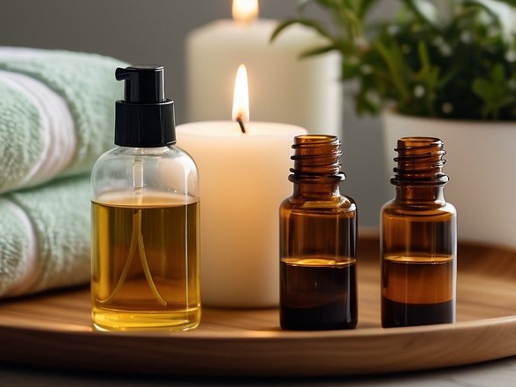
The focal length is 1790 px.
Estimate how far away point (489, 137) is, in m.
1.039
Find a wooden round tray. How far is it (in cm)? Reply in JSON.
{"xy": [255, 338], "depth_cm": 81.1}
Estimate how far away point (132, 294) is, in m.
0.857
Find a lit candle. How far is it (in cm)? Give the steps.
Pixel: (239, 202)
Endpoints: (239, 305), (241, 67)
Size in the image = √((241 - 239)² + (305 - 67)²) = 238 px
True size ≈ 12.2 cm
Distance from the camera = focal length · true size / size in the image = 1790 · 12.2 / 238 = 91.8 cm
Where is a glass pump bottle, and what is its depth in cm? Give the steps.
Pixel: (145, 216)
Endpoints: (142, 66), (147, 328)
Size in the image = √((147 - 142)² + (328 - 66)²) = 262 px
True size ≈ 12.6 cm
Distance from the camera = focal length · true size / size in the image = 1790 · 12.6 / 262 = 86.1 cm
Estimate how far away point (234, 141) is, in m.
0.915
